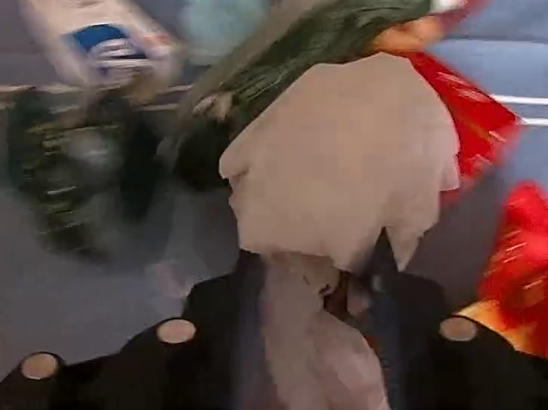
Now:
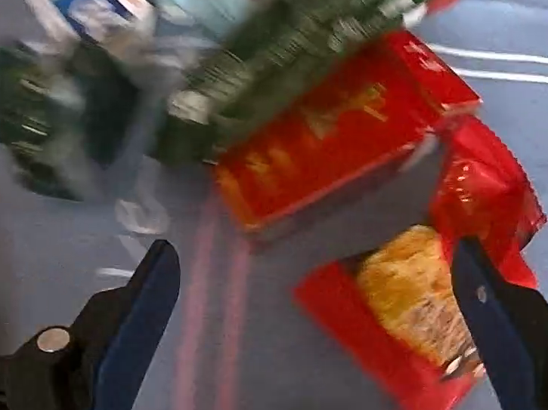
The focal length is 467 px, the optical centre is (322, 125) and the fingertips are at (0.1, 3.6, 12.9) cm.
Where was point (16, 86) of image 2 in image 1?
[38, 140]
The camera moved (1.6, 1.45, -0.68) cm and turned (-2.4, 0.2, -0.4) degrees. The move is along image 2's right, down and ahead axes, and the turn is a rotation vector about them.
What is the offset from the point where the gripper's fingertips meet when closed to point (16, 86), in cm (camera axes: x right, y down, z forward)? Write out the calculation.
Match in image 1: (38, 140)
Lens distortion: too large to triangulate
Estimated depth ~ 16.5 cm
Right of the camera ~ -12.9 cm
Down from the camera ~ -1.7 cm
Offset = (right, down, depth) - fingertips = (-12.9, -1.7, 16.5) - (0.1, 3.6, 12.9) = (-13.0, -5.3, 3.6) cm
Would the fingertips close on that exact spot? no
